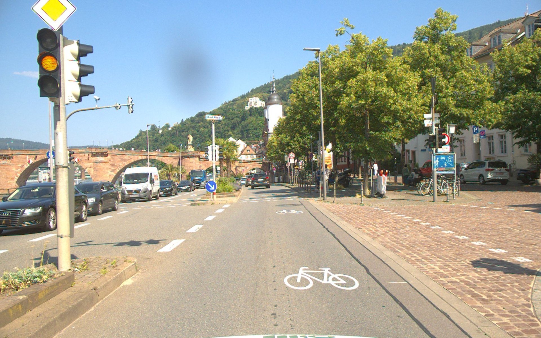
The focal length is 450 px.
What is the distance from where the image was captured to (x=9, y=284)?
497cm

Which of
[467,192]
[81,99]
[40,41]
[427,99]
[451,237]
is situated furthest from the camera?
[467,192]

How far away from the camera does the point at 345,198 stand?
75.3ft

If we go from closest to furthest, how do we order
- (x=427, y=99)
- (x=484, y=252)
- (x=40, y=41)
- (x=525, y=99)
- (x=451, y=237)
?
(x=40, y=41)
(x=484, y=252)
(x=451, y=237)
(x=427, y=99)
(x=525, y=99)

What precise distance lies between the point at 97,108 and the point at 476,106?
2151cm

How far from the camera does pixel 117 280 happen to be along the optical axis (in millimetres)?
5897

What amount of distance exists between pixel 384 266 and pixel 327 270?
2.95 ft

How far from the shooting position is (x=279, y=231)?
11517 mm

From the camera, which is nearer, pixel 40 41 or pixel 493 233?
pixel 40 41

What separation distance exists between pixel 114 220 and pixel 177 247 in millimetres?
9304

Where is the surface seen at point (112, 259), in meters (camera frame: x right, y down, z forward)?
(-2.63, 1.43, 7.37)

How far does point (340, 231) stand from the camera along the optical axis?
36.7 ft

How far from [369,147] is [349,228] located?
40.2ft

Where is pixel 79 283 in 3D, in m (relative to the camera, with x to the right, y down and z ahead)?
(-2.38, 1.35, 5.53)

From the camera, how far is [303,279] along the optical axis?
629 cm

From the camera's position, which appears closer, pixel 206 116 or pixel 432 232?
pixel 432 232

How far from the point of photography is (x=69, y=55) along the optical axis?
249 inches

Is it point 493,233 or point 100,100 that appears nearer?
point 493,233

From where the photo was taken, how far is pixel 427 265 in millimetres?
6988

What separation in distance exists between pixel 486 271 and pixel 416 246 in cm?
212

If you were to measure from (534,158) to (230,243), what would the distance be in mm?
26203

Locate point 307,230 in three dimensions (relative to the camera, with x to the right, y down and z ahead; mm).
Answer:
(833, 1563, 11590)

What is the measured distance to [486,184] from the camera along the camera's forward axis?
30837 mm
